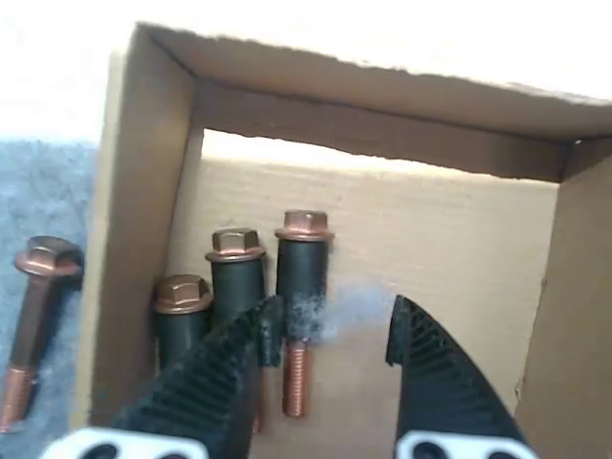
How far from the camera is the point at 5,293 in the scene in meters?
0.157

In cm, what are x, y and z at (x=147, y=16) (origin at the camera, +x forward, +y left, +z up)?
(10.3, 4.0, 5.1)

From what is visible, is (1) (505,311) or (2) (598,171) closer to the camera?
(2) (598,171)

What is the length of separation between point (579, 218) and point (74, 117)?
0.588 feet

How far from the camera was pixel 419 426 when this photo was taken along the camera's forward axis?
0.259ft

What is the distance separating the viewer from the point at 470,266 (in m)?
0.164

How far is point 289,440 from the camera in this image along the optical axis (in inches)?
6.57

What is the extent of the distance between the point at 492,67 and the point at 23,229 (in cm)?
16.3

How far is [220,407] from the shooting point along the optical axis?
0.277 ft

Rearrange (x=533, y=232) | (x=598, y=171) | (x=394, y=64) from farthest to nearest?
(x=533, y=232)
(x=598, y=171)
(x=394, y=64)

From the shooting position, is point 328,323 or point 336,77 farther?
point 328,323

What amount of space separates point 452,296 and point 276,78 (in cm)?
10.1

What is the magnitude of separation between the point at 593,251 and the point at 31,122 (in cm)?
19.6

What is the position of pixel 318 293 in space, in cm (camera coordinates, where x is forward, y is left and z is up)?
(14.9, -0.1, -2.2)

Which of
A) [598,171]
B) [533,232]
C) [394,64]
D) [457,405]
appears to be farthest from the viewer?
[533,232]

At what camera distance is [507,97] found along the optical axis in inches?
4.59

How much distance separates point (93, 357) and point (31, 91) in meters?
0.101

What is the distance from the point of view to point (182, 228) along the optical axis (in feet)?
0.513

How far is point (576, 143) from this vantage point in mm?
154

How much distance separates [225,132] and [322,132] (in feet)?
0.115

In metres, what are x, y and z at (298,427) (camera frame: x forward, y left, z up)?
(0.167, 0.007, -0.076)

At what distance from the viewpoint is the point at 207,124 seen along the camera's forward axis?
0.504 ft

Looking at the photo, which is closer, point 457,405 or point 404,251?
point 457,405
